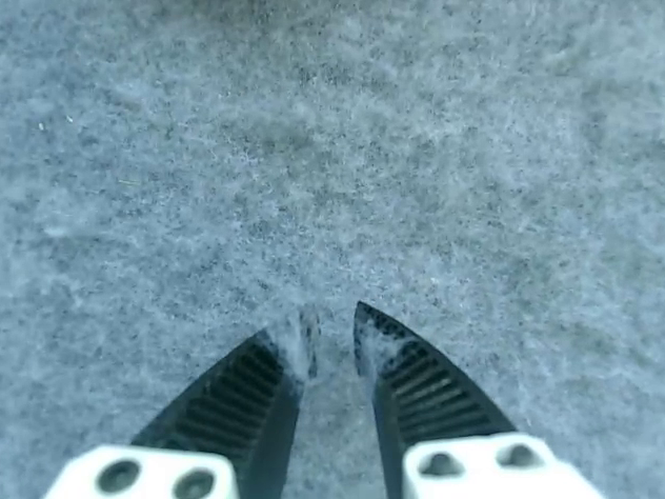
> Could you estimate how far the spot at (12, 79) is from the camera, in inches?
5.4 inches
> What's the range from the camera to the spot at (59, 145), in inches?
5.3 inches
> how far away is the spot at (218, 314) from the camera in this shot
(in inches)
5.2 inches
